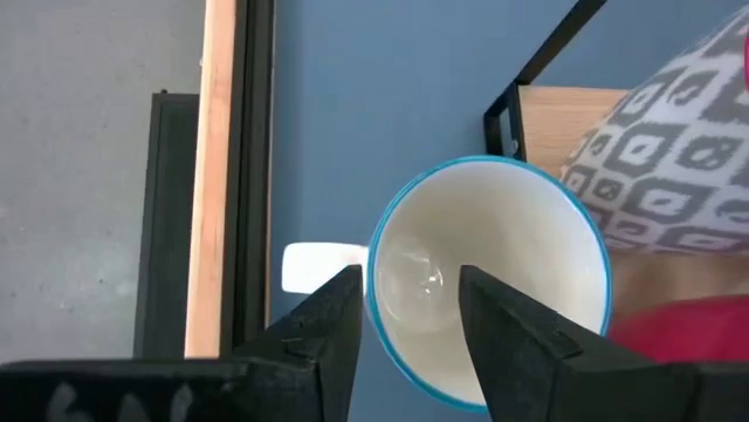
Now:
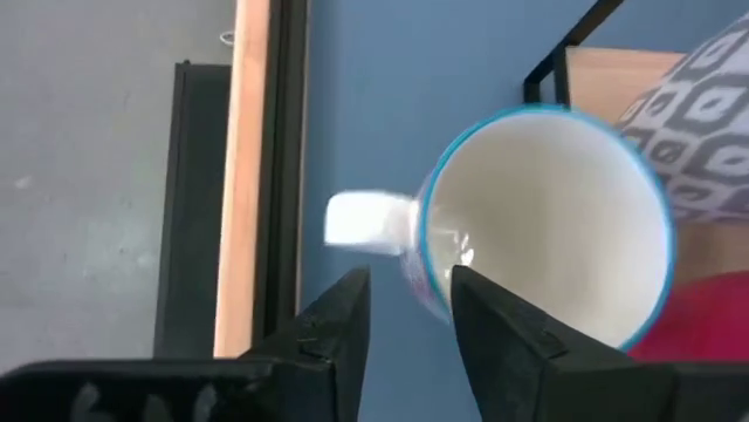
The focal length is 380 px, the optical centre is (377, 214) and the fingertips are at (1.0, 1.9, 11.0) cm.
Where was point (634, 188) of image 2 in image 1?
[576, 225]
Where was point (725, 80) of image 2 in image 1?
[647, 128]
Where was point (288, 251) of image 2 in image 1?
[255, 280]
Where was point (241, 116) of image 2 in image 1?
[207, 159]
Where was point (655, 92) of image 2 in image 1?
[596, 132]
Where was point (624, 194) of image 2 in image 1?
[567, 229]
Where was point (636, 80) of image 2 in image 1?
[584, 115]
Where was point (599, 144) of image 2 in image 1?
[541, 188]
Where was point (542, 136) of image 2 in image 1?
[489, 181]
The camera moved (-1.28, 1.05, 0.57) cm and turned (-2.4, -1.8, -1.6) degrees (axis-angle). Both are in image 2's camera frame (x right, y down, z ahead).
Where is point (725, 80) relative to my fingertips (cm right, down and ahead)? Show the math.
Same point in image 1: (647, 128)
Lens distortion: small
Corrected for the turn = (647, 128) rotated by (2.4, 1.8, 1.6) degrees = (671, 117)
Shift in x = 671 - 725 = -54 px
Pixels from centre = 671 - 377 = 294 px
Depth = (focal length · move right - pixels from centre · move ahead) / shift = (380 · (-1.28) - 294 · 0.57) / (-54) = (-486.4 - 167.58) / (-54) = -653.98 / (-54) = 12.1 cm
Right of the camera = (x - centre x) · depth / focal length = (725 - 377) · 12.1 / 380 = 11.1 cm
Down from the camera = (y - centre y) · depth / focal length = (80 - 214) · 12.1 / 380 = -4.3 cm
From the fingertips = (right, down, depth) - fingertips = (11.1, -4.3, 12.1) - (1.0, 1.9, 11.0) = (10.1, -6.2, 1.1) cm
Between the fingers? no
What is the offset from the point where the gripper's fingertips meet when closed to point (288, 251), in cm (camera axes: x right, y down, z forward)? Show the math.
Same point in image 1: (255, 280)
Lens distortion: small
Corrected for the turn = (255, 280) rotated by (2.4, 1.8, 1.6) degrees = (267, 260)
Shift in x = 267 - 288 = -21 px
Pixels from centre = 267 - 377 = -110 px
Depth = (focal length · move right - pixels from centre · move ahead) / shift = (380 · (-1.28) - (-110) · 0.57) / (-21) = (-486.4 - (-62.7)) / (-21) = -423.7 / (-21) = 20.2 cm
Right of the camera = (x - centre x) · depth / focal length = (288 - 377) · 20.2 / 380 = -4.7 cm
Down from the camera = (y - centre y) · depth / focal length = (251 - 214) · 20.2 / 380 = 2.0 cm
From the fingertips = (right, down, depth) - fingertips = (-4.7, 2.0, 20.2) - (1.0, 1.9, 11.0) = (-5.7, 0.1, 9.2) cm
Between the fingers? no
